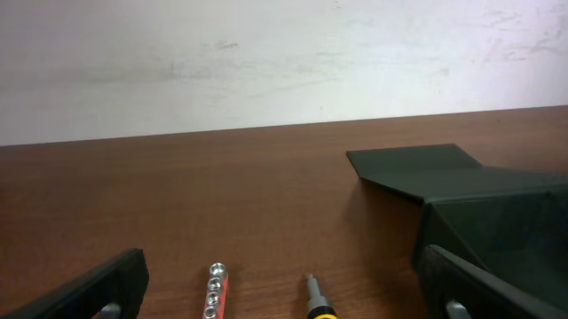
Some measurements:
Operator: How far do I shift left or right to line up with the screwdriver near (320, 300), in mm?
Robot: To line the gripper up with the screwdriver near (320, 300), it needs to move 31 mm to the right.
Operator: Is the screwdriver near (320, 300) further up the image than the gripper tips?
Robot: No.
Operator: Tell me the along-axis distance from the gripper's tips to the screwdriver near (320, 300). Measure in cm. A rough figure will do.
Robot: The along-axis distance from the fingertips to the screwdriver near (320, 300) works out to 10 cm.
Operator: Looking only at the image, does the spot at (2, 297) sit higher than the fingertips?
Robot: No.
